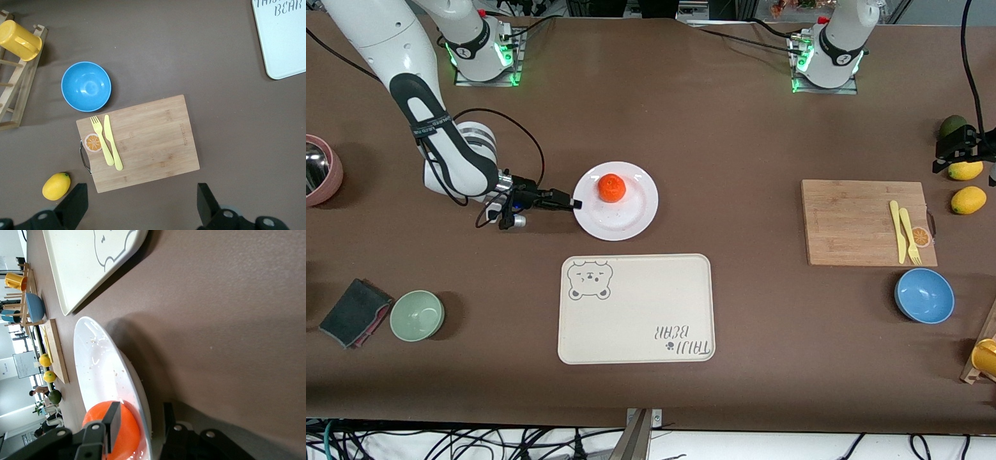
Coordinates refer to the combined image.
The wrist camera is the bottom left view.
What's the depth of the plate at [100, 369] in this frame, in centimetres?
29.0 centimetres
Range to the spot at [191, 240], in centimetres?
11.8 centimetres
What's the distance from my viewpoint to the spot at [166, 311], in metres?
0.152 metres
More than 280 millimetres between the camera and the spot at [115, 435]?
no
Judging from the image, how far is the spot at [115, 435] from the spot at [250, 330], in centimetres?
12.4 centimetres
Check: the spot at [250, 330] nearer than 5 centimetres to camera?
no
